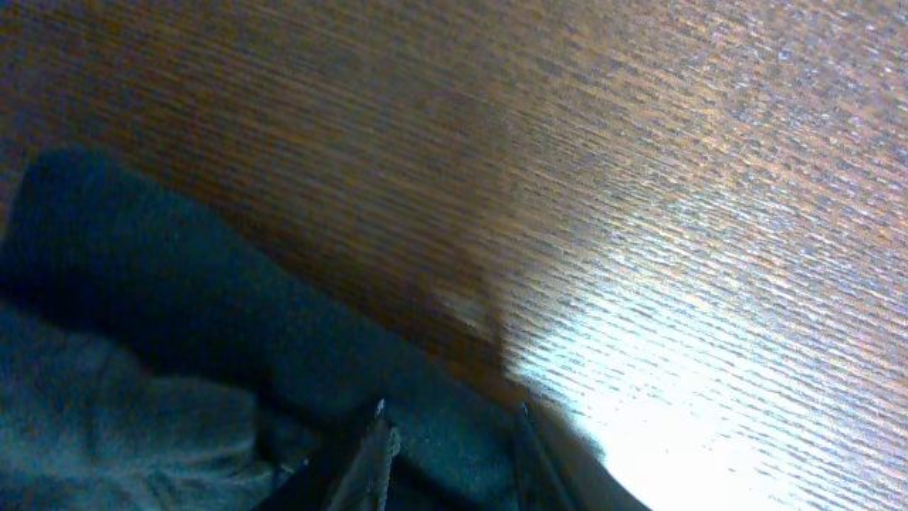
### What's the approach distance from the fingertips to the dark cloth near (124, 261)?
About 20mm.

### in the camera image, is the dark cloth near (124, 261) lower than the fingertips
No.

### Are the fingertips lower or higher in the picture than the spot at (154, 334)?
Lower.

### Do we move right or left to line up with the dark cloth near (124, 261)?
Left.

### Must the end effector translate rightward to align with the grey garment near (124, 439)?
No.

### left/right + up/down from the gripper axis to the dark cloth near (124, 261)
73mm left, 27mm up.

